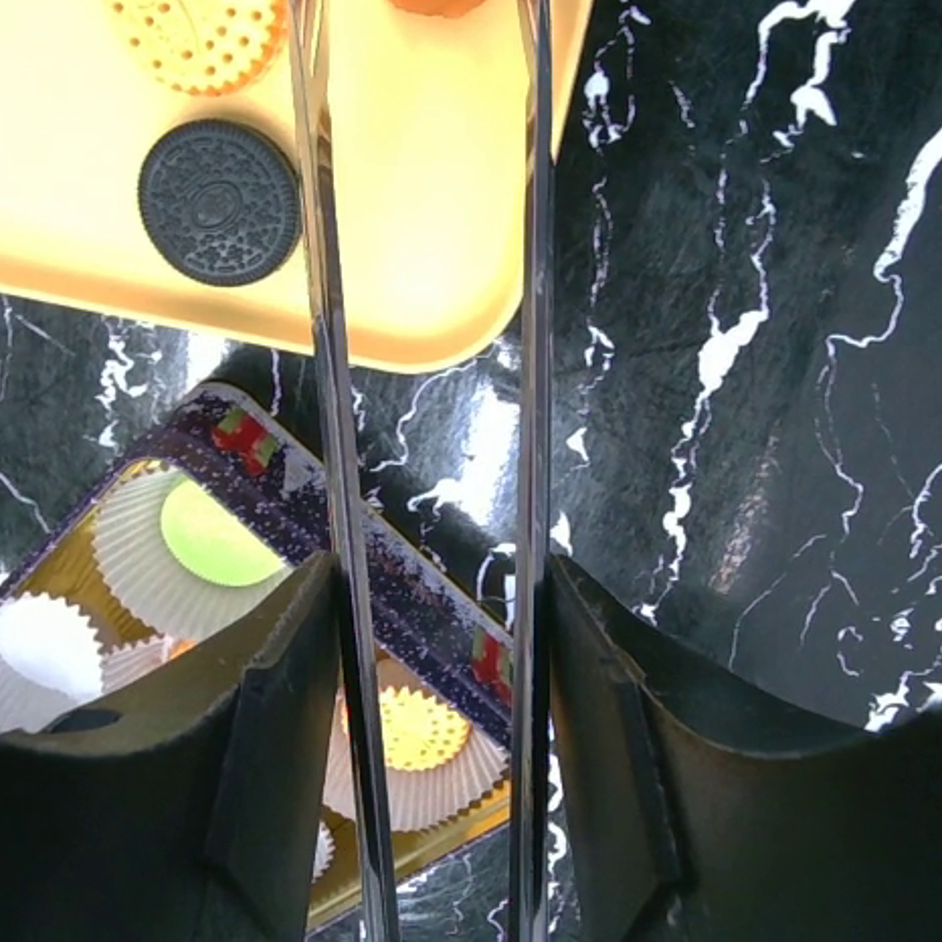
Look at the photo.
(1) Treated as a south-up map, would the black cookie near (x=219, y=184) lie to the north of the orange cookie near (x=205, y=31)?
Solution: yes
(2) If a loop walks image rows from top to bottom, which of the orange cookie near (x=205, y=31) or the black cookie near (x=219, y=184) does it hit last?
Solution: the black cookie
